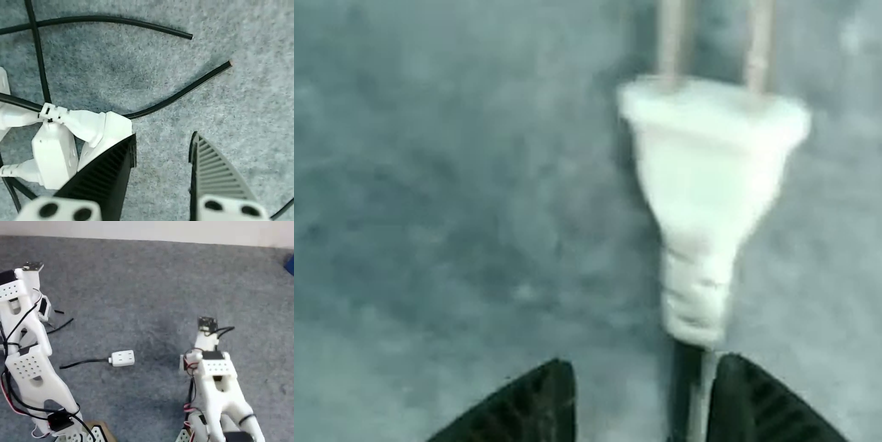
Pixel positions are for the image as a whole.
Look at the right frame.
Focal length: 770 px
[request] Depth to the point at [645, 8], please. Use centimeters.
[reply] 11.8 centimeters
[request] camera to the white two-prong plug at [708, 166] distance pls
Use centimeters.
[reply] 11.9 centimeters
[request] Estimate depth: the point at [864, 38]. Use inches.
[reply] 4.6 inches
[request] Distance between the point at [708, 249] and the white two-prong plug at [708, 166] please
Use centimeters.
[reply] 1.4 centimeters
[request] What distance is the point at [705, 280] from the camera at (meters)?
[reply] 0.125 meters
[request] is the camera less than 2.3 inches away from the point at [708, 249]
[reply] No
